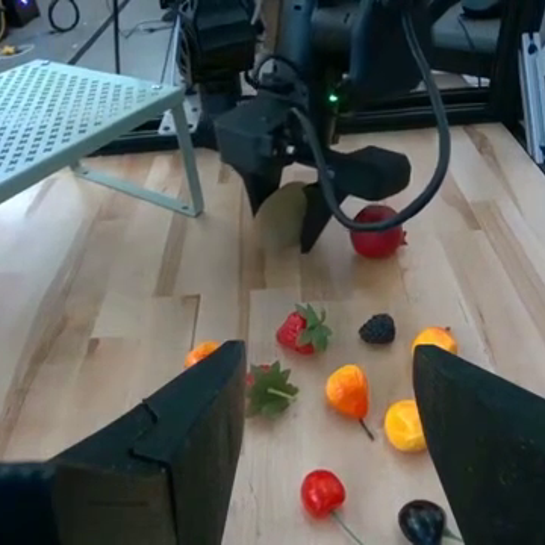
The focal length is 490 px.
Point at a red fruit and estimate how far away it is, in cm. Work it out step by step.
Location: (323, 491)
Opposite edges: (302, 493), (344, 493)
Apparent size = 344 − 302 = 42 px
Physical size ≈ 2.4 cm
Distance from the camera = focal length × physical size ÷ apparent size = 490 × 2.4 ÷ 42 = 28.0 cm
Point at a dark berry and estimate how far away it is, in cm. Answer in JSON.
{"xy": [377, 332], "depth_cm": 36.4}
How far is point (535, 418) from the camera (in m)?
0.07
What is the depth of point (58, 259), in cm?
48.4
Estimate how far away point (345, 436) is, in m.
0.32
